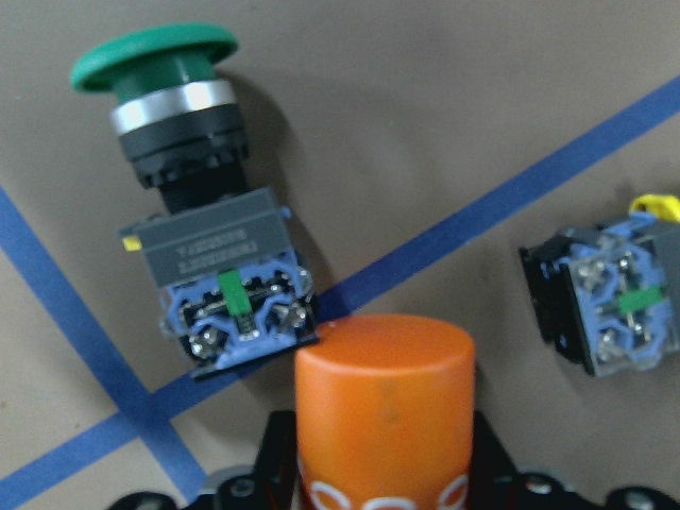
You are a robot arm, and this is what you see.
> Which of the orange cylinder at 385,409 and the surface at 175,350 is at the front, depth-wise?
The orange cylinder at 385,409
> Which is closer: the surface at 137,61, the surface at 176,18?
The surface at 137,61
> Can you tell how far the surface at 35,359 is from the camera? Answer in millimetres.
Around 150 mm
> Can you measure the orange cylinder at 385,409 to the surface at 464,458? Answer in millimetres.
Around 29 mm
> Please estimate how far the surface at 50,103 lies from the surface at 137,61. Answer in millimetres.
Around 40 mm
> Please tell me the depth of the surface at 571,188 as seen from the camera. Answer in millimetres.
Around 164 mm
